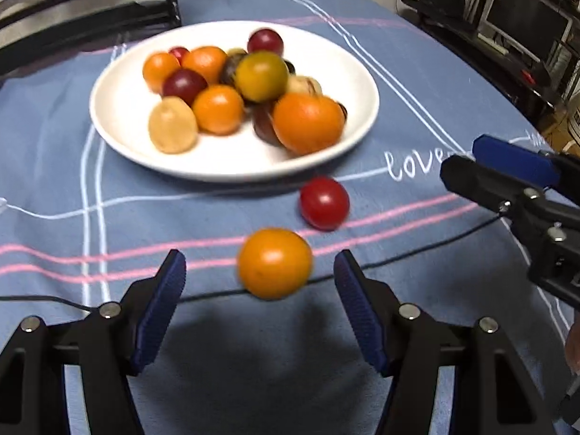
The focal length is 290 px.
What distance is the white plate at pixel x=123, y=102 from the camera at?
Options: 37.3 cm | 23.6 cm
23.6 cm
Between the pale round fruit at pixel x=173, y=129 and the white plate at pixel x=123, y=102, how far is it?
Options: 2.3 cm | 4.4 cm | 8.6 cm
8.6 cm
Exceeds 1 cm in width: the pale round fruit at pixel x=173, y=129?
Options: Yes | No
Yes
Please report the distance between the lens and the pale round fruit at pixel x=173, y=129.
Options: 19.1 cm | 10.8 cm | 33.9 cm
19.1 cm
